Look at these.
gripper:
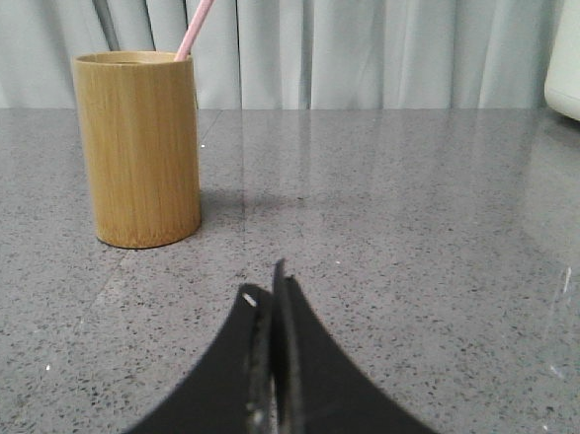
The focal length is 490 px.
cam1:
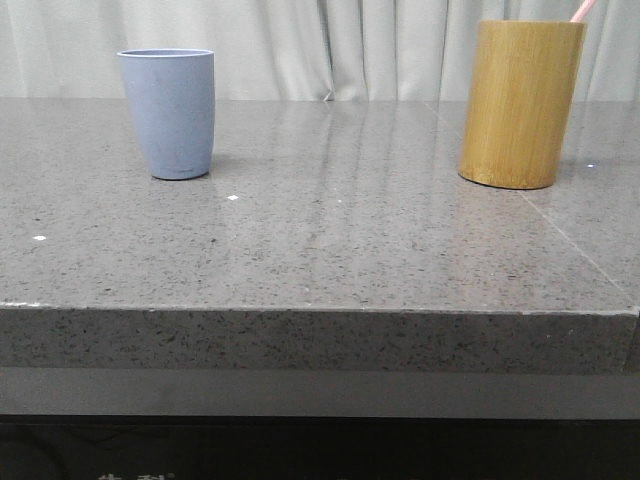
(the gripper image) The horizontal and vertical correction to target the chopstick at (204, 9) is 42 mm left and 67 mm up.
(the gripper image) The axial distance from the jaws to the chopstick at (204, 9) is 245 mm.
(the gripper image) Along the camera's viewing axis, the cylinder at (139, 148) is 323 mm out.
